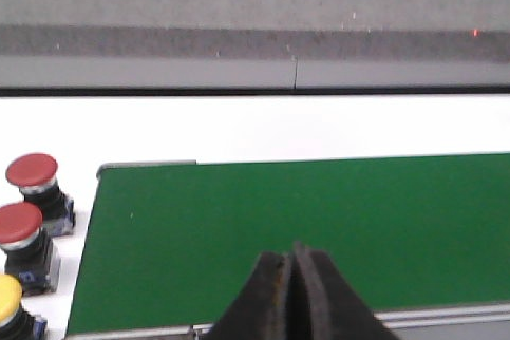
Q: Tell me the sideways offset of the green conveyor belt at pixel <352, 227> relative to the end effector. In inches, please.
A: Close to 2.0 in to the right.
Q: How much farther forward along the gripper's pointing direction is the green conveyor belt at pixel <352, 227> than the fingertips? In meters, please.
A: About 0.258 m, forward only.
